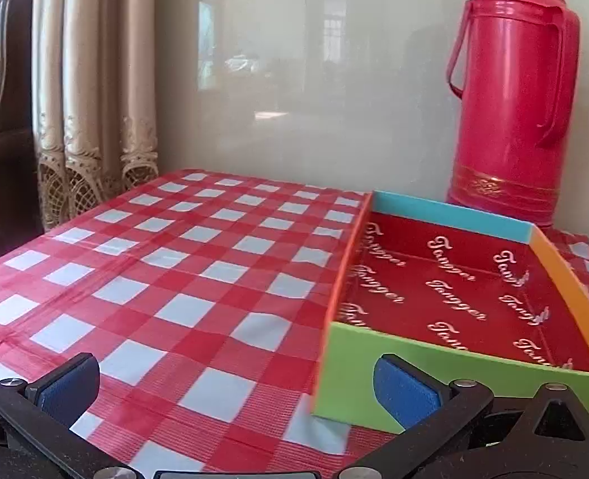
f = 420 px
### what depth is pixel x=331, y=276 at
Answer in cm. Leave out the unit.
34.1

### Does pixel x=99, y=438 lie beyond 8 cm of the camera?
yes

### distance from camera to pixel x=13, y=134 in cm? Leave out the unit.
57.9

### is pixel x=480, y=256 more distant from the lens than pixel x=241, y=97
no

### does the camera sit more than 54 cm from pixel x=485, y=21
no

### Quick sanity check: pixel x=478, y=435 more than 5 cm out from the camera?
yes

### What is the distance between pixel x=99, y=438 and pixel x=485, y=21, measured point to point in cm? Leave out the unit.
51.3

